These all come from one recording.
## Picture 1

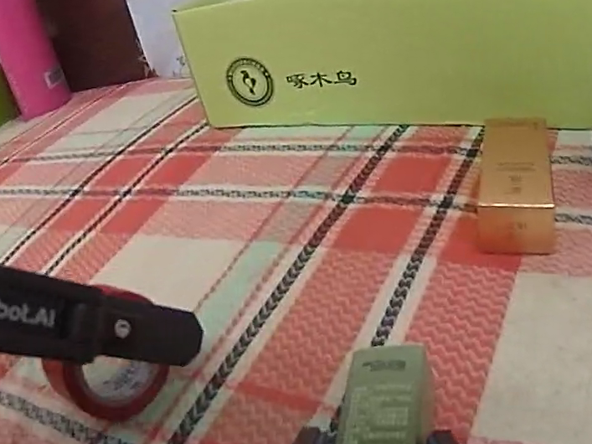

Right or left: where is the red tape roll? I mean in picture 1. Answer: left
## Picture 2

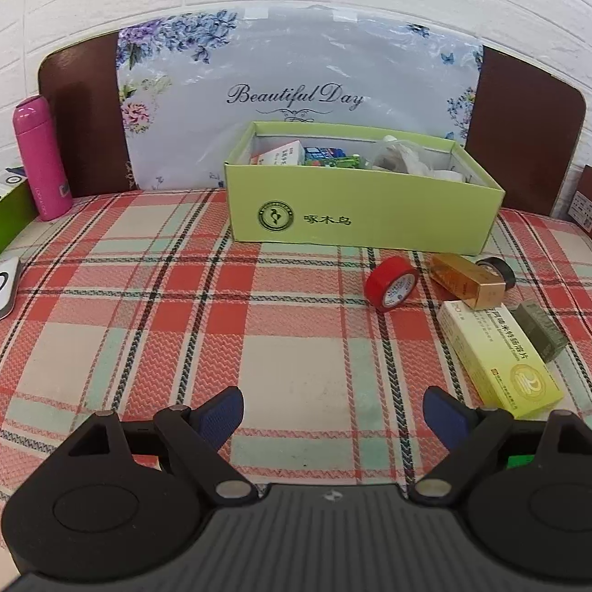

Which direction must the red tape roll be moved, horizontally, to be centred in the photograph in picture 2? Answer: left
